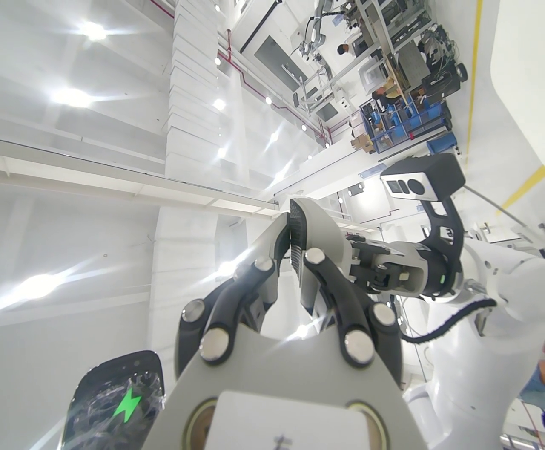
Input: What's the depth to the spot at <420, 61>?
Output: roughly 9.2 ft
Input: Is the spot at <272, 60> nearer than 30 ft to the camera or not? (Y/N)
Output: Y
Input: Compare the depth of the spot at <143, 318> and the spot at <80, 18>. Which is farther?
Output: the spot at <80, 18>
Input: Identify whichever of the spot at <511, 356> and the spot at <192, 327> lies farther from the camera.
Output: the spot at <511, 356>
